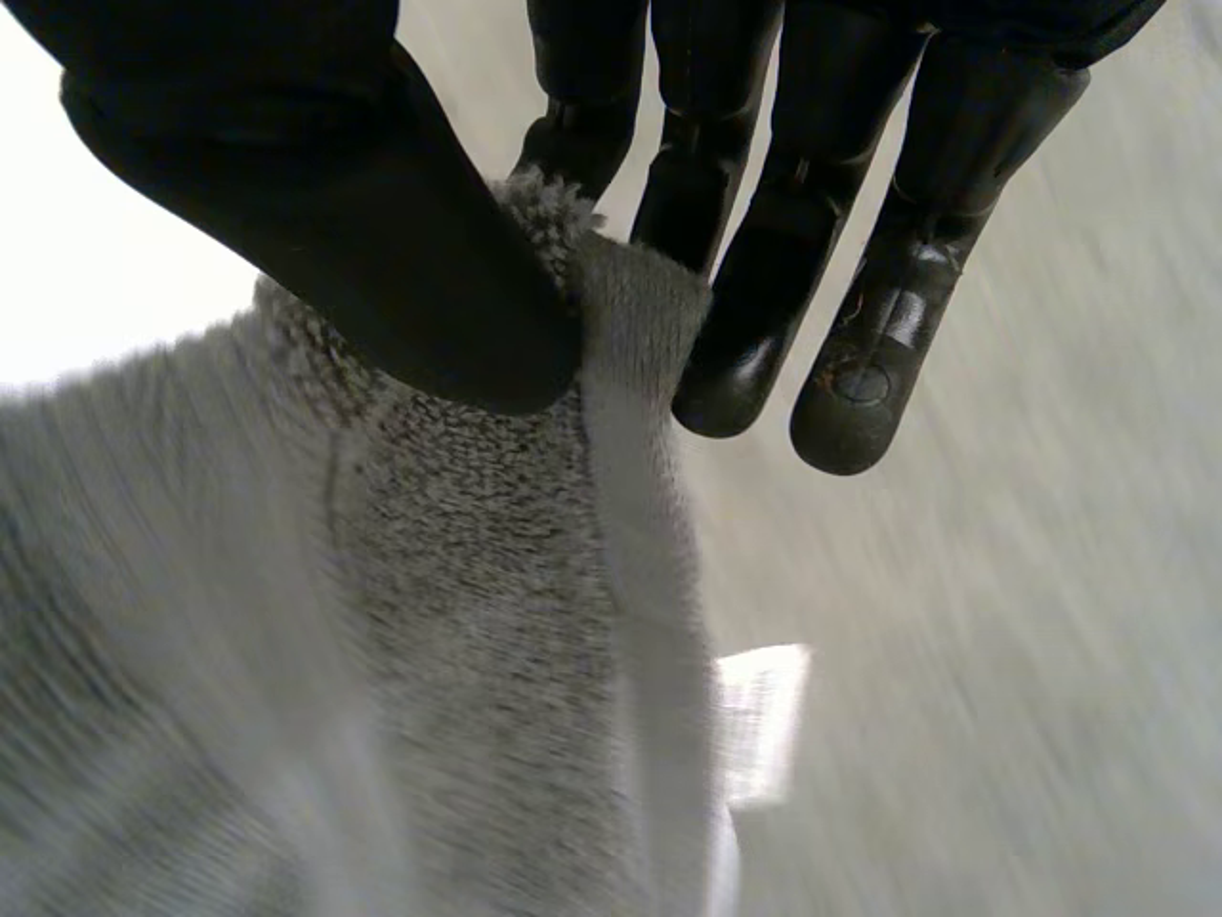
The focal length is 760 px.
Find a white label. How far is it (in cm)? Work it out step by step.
Position in the image: (760, 723)
Edges: (762, 647), (771, 804)
Size in pixels = sqrt((771 - 762)^2 + (804 - 647)^2) = 157 px
Physical size ≈ 13.5 cm
Depth = focal length * physical size / size in pixels = 760 * 13.5 / 157 = 65.4 cm
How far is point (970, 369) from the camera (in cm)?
54.0
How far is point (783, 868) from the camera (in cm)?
61.3
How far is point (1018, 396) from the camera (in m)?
0.535
